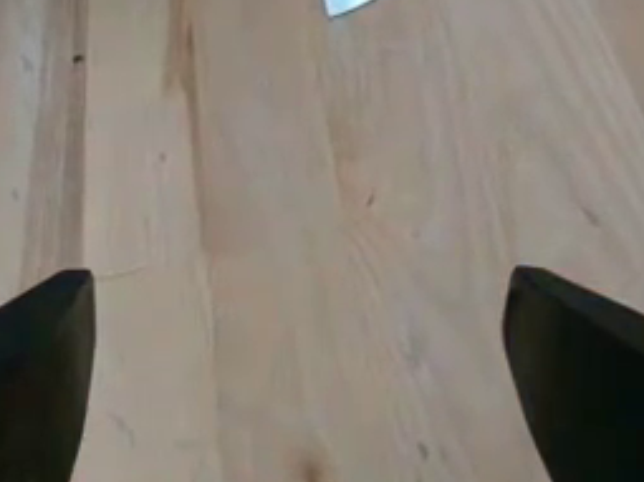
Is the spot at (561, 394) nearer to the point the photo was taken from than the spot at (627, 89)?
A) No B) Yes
B
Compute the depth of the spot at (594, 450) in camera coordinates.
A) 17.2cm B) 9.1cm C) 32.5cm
B
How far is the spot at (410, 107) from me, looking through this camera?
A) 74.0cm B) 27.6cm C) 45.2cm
B
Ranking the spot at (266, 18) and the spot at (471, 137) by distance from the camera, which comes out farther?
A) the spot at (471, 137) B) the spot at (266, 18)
B
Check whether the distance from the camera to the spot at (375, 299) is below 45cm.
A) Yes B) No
A
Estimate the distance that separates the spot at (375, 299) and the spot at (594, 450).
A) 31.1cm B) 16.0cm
B
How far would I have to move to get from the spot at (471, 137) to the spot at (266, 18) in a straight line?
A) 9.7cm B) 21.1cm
A
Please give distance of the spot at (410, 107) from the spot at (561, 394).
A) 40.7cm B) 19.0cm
B
